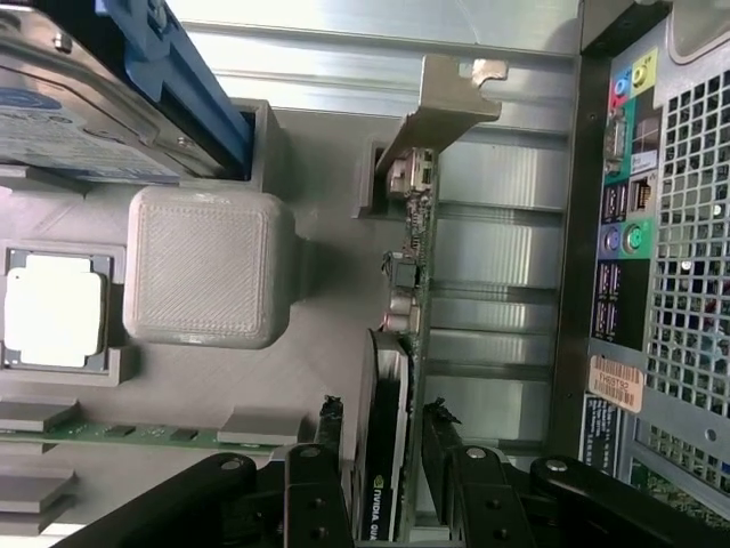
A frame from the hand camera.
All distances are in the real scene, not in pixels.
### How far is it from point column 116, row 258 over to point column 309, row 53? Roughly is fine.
roughly 14 centimeters

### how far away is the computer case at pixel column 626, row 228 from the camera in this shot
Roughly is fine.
roughly 19 centimeters

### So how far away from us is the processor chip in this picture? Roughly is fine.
roughly 20 centimeters

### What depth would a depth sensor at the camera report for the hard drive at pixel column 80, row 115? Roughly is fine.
roughly 11 centimeters

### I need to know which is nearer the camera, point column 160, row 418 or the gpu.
the gpu

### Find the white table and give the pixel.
I can't spot any white table.

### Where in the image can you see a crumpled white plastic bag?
I'd need a view that shows the crumpled white plastic bag, and this one doesn't.

